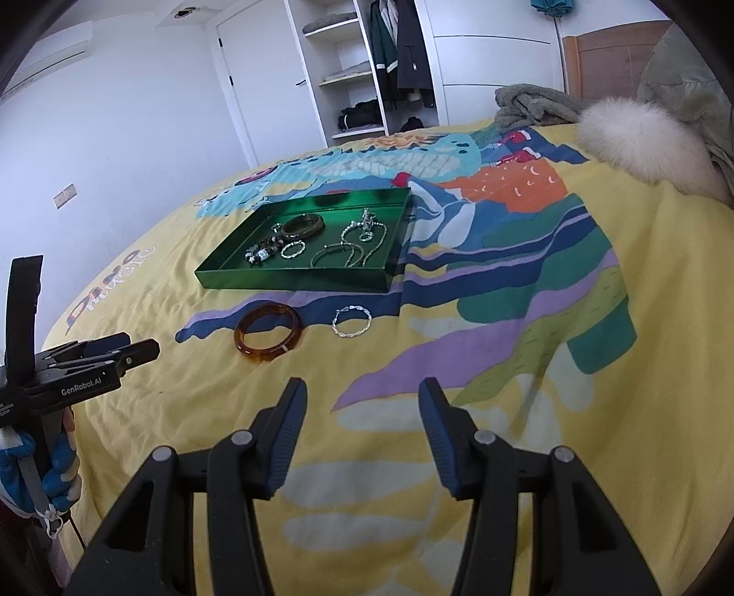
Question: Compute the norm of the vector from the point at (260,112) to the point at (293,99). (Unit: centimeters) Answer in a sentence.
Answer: The distance from the point at (260,112) to the point at (293,99) is 37.0cm.

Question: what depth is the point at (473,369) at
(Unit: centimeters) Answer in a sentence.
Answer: The distance between the lens and the point at (473,369) is 20.6cm.

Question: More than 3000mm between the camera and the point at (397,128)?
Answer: no

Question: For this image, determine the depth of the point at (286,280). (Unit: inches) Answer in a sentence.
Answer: The point at (286,280) appears at a camera distance of 13.0in.

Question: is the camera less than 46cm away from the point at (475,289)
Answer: yes

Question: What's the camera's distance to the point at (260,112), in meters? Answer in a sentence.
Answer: From the viewpoint of this photo, the point at (260,112) is 1.947m away.

